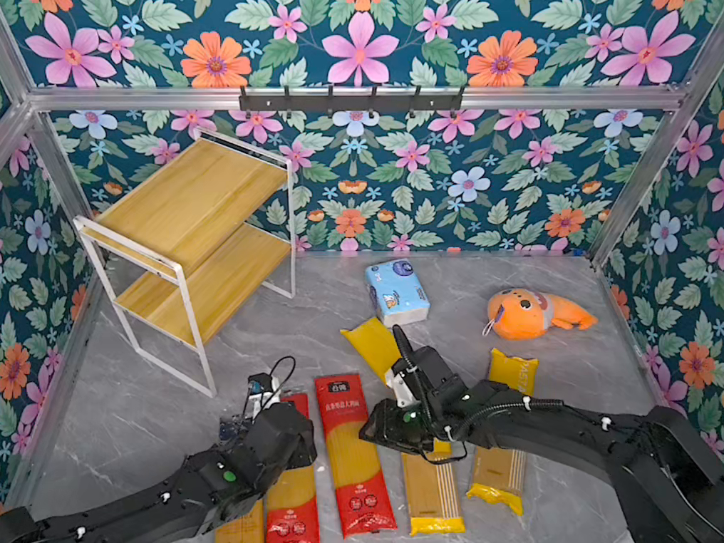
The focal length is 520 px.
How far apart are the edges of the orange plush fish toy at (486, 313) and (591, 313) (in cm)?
23.6
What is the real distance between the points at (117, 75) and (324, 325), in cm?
61.4
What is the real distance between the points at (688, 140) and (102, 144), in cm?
112.5
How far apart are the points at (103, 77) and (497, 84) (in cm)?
70.6
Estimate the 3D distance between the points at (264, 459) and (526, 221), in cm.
85.7
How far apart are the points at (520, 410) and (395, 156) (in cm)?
63.4
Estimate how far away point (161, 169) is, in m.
0.897
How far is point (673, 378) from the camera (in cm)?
102.6
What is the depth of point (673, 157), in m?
1.014
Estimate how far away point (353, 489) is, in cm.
86.8
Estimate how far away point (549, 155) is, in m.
1.065
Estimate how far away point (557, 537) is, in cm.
84.3
